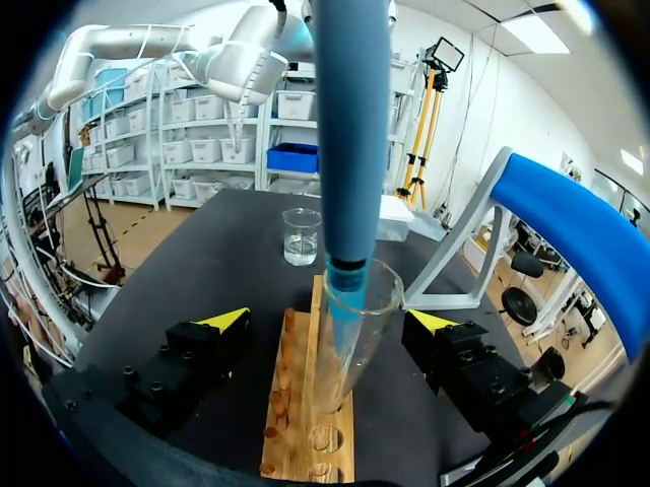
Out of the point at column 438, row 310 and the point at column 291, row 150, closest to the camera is the point at column 438, row 310.
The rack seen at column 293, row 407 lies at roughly 0.16 m from the camera.
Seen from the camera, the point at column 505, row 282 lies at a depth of 1.64 m.
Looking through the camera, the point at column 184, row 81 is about 1.23 m away.
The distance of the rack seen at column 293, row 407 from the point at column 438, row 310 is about 0.27 m.
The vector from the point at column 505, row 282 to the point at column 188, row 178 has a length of 3.62 m.
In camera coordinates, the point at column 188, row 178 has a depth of 1.97 m.
